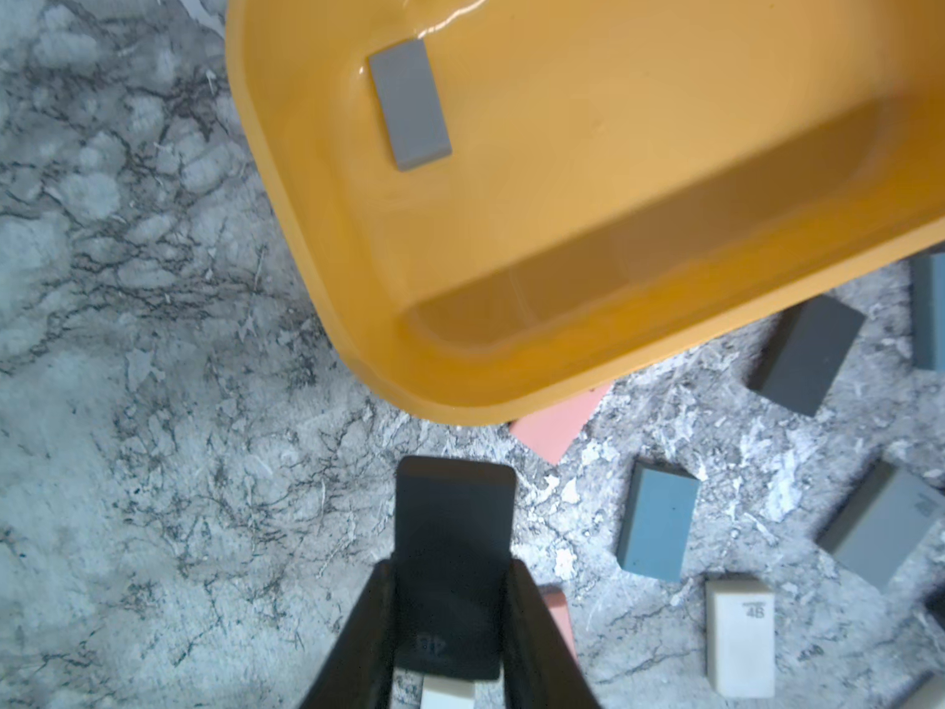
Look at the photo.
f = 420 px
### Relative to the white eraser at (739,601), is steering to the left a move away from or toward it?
away from

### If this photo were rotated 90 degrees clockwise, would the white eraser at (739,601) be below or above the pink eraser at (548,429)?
below

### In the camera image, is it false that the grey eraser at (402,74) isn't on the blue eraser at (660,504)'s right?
no

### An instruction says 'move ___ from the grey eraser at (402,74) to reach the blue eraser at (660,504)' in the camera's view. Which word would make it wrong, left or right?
left

